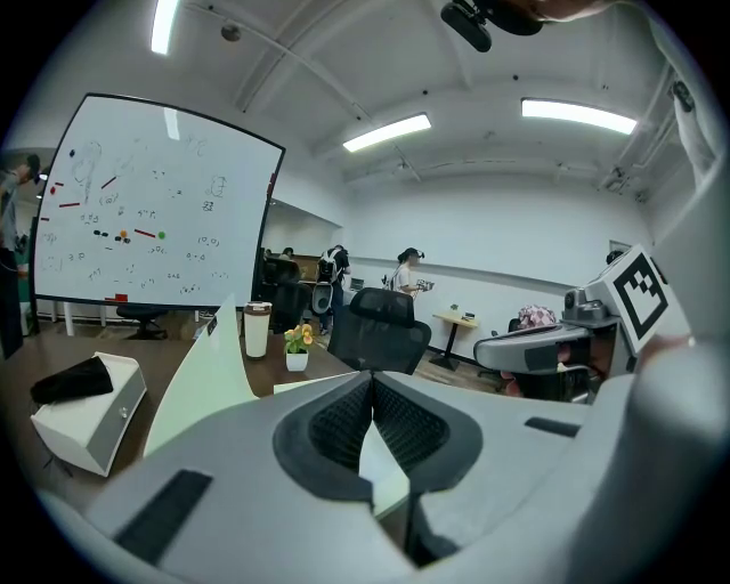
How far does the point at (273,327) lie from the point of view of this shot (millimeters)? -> Estimated at 1182 mm.
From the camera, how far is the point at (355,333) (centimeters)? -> Its depth is about 88.1 cm.
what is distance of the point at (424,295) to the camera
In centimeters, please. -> Maybe 288.7 cm.
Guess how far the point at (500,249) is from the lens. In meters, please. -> It's roughly 2.159 m from the lens.
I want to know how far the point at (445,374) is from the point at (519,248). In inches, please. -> 82.0 in
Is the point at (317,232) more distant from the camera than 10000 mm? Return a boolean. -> false
